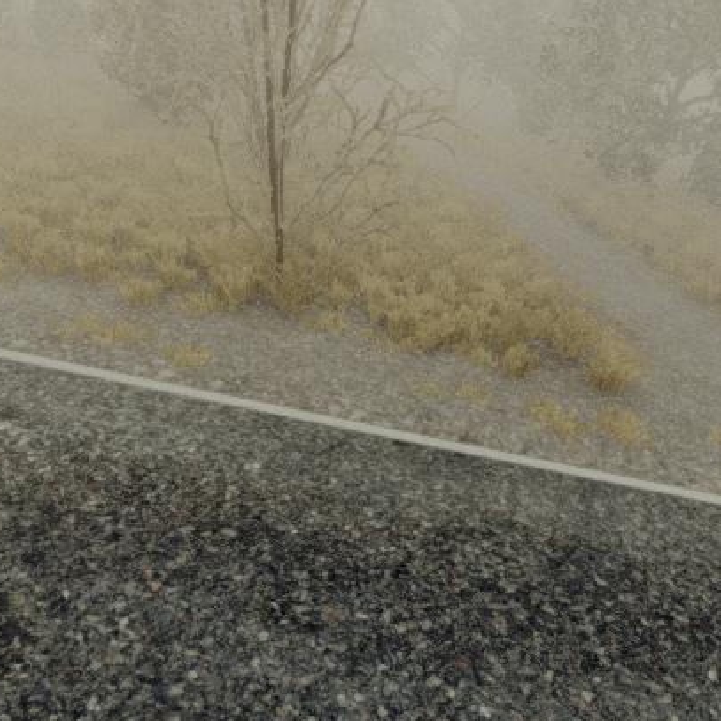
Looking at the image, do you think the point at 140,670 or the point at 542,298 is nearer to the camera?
the point at 140,670

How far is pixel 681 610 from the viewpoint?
3.77 meters

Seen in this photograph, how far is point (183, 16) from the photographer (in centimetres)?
1385

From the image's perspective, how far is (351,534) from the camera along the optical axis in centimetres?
411

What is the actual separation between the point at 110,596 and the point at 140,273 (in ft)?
17.9

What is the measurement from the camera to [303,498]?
173 inches

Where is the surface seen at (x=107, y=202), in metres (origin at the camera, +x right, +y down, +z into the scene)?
(-4.19, -2.58, 10.53)

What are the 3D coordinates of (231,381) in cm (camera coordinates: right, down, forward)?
(-130, 25, 606)

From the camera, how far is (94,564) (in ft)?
11.9

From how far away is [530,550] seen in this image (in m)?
4.17

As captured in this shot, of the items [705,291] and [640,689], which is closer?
[640,689]

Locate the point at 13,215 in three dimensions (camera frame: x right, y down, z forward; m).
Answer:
(-4.12, -1.68, 7.64)

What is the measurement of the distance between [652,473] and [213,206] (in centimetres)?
781

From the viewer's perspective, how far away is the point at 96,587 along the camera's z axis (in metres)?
3.48

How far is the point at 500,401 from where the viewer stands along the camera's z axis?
650 centimetres

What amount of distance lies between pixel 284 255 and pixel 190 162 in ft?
18.9

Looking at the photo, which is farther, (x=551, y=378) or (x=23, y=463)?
(x=551, y=378)

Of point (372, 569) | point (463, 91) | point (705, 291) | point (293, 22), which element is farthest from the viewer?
point (463, 91)

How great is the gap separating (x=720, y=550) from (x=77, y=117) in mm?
15331

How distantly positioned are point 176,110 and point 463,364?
10928 millimetres

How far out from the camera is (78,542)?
12.4 ft

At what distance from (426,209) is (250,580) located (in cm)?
976

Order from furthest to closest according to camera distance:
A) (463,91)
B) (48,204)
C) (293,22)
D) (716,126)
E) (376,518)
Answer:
(463,91) > (716,126) > (48,204) > (293,22) > (376,518)
